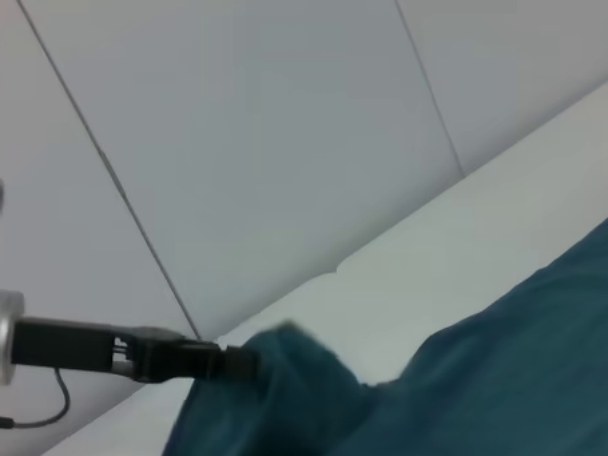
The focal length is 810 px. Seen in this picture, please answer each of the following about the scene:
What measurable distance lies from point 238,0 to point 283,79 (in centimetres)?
9.3

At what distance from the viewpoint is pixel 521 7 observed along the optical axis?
3.299 feet

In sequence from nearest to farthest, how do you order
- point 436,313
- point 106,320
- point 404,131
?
point 436,313
point 106,320
point 404,131

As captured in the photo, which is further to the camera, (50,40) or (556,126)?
(556,126)

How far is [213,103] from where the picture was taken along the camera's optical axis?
2.739 ft

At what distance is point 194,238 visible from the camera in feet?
2.758

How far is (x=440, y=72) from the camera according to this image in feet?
3.159

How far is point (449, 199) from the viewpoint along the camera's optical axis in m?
0.916

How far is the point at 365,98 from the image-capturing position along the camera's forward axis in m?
0.919

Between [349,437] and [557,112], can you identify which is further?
[557,112]

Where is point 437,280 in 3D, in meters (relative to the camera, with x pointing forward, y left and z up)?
(0.729, -0.119, -0.047)

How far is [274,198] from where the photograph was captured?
0.878 m

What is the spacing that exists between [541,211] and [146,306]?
398 millimetres

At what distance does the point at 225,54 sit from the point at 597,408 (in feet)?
1.732

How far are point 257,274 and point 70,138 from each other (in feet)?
0.802

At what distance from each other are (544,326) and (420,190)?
0.418 m

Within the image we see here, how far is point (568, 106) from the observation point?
105.9 cm

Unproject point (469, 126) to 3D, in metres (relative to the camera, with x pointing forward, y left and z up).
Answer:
(0.991, -0.199, 0.122)

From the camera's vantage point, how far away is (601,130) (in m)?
0.908

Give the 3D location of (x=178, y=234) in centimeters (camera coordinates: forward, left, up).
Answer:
(83.2, 13.0, -0.7)

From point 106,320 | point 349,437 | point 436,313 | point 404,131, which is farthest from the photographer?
point 404,131

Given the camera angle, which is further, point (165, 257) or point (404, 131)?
point (404, 131)

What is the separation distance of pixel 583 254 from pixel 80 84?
0.475m
